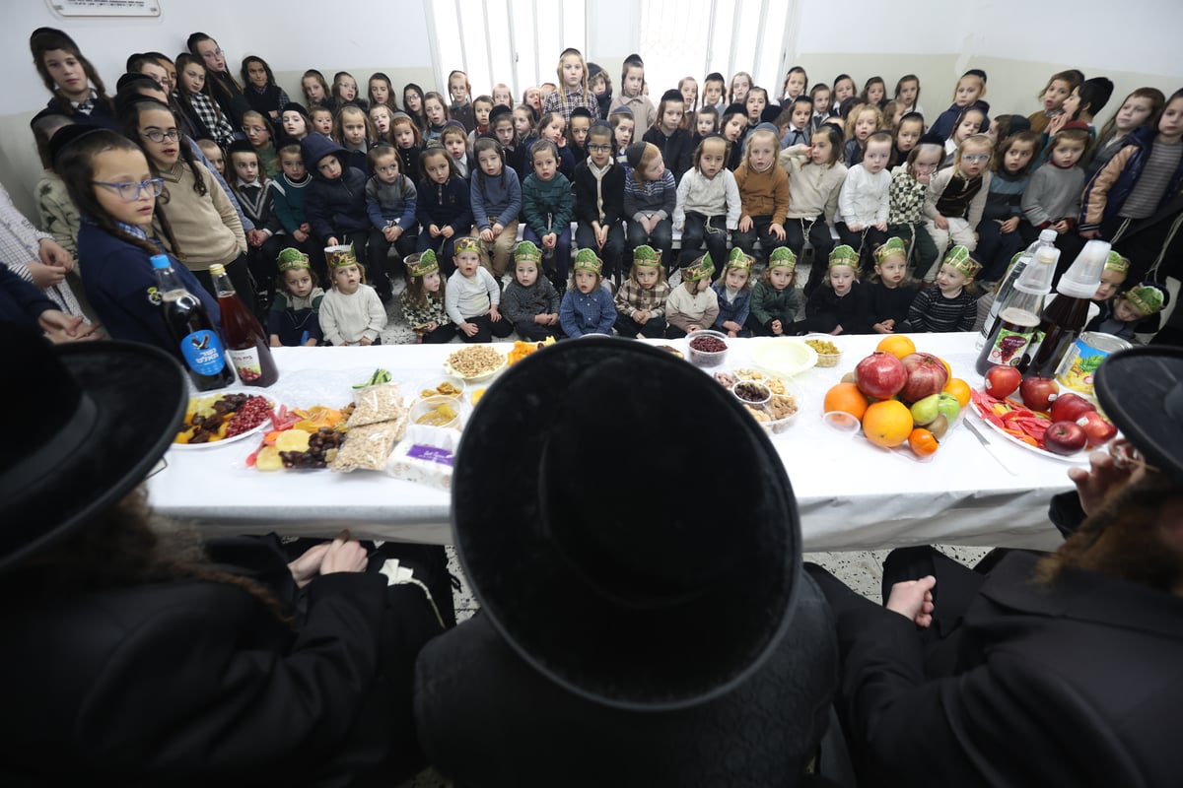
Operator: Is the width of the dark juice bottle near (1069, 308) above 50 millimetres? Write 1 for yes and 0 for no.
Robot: 1
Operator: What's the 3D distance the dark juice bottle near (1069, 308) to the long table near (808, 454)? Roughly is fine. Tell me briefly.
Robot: Looks like 638 millimetres.
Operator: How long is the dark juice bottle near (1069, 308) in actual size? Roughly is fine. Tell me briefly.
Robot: Approximately 304 millimetres.
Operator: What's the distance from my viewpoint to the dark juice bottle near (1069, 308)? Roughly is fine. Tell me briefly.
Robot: Somewhere near 1211 millimetres.
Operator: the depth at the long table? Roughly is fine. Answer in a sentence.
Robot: It's about 1121 millimetres away.
